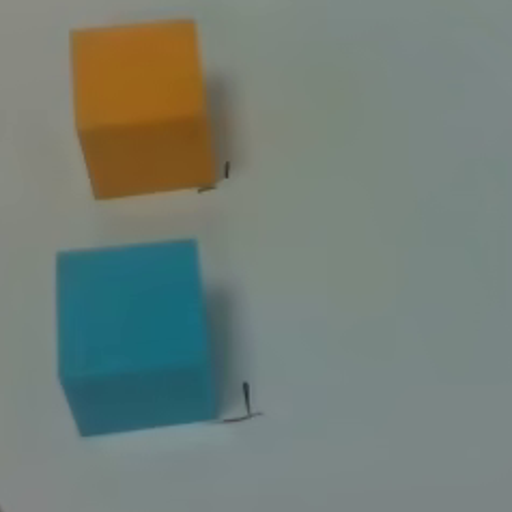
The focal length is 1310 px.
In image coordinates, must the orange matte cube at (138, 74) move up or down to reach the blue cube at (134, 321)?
down
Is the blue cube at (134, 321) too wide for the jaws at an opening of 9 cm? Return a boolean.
false
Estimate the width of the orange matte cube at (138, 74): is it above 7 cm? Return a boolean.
false
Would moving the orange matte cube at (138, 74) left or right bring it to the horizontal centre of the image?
right
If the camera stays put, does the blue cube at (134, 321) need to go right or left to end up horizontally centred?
right
